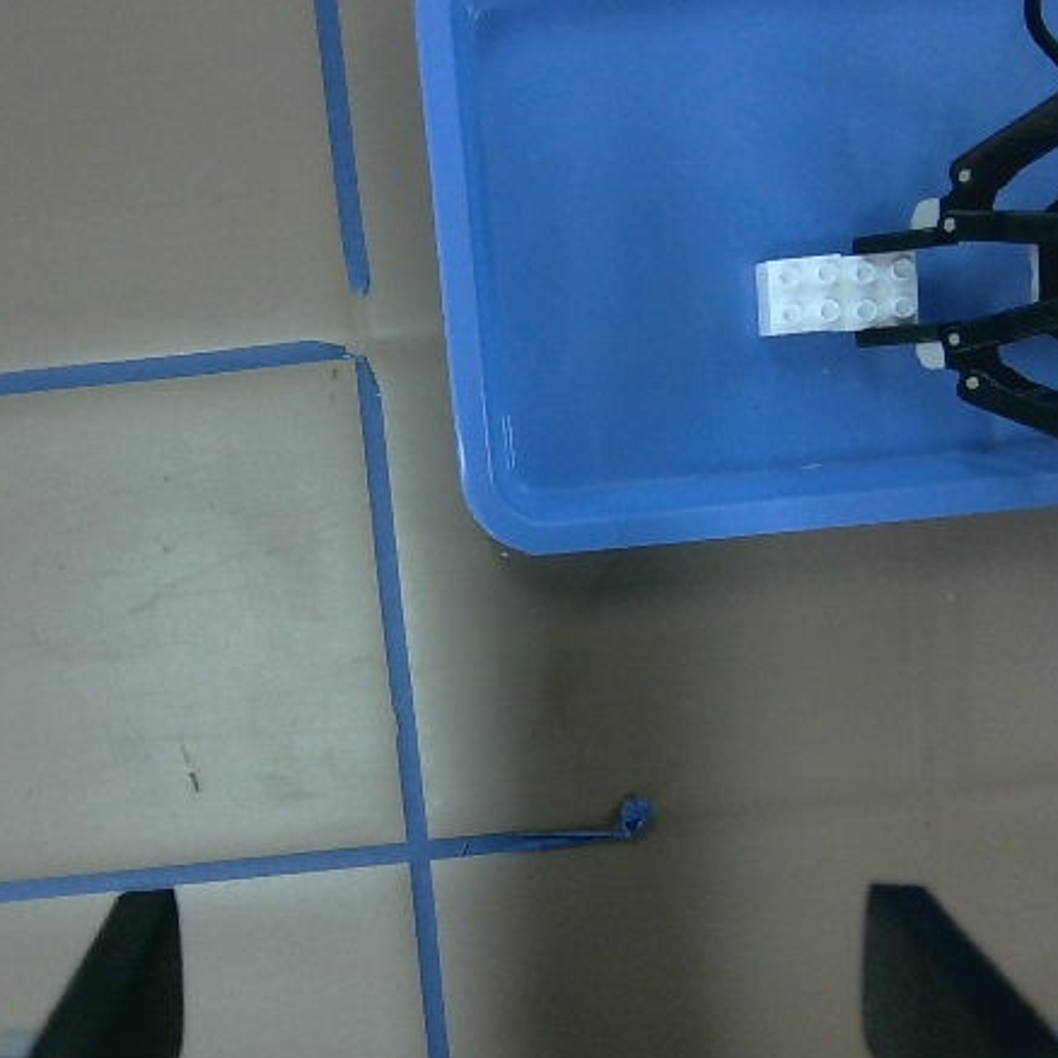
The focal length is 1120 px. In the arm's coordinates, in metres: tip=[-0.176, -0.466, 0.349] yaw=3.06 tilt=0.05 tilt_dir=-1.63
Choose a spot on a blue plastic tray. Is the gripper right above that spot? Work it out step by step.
Blue plastic tray: pixel (672, 100)
Going straight down, the gripper lands at: (475, 568)
Gap right in the picture ≈ 0.090 m
Gap up in the picture ≈ 0.208 m
Picture right, in the arm's axes = (cos(yaw), sin(yaw)) = (cos(3.06), sin(3.06)) = (-0.997, 0.082)
Picture up, in the arm's axes = (-sin(yaw), cos(yaw)) = (-0.082, -0.997)
Move = gap right × picture right + gap up × picture up = 0.090 × (-0.997, 0.082) + 0.208 × (-0.082, -0.997) = (-0.107, -0.200) m
Target = tip + move = (-0.176, -0.466) + (-0.107, -0.200) = (-0.283, -0.666) m
Length of the move = √((-0.107)² + (-0.200)²) = 0.227 m
Lined up (within 0.02 m)? 0.227 ≥ 0.02, so no
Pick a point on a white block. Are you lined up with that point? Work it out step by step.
White block: pixel (817, 293)
Going straight down, the gripper lands at: (475, 568)
Gap right in the picture ≈ 0.150 m
Gap up in the picture ≈ 0.121 m
Picture right, in the arm's axes = (cos(yaw), sin(yaw)) = (cos(3.06), sin(3.06)) = (-0.997, 0.082)
Picture up, in the arm's axes = (-sin(yaw), cos(yaw)) = (-0.082, -0.997)
Move = gap right × picture right + gap up × picture up = 0.150 × (-0.997, 0.082) + 0.121 × (-0.082, -0.997) = (-0.159, -0.108) m
Target = tip + move = (-0.176, -0.466) + (-0.159, -0.108) = (-0.335, -0.574) m
Length of the move = √((-0.159)² + (-0.108)²) = 0.192 m
Lined up (within 0.02 m)? 0.192 ≥ 0.02, so no
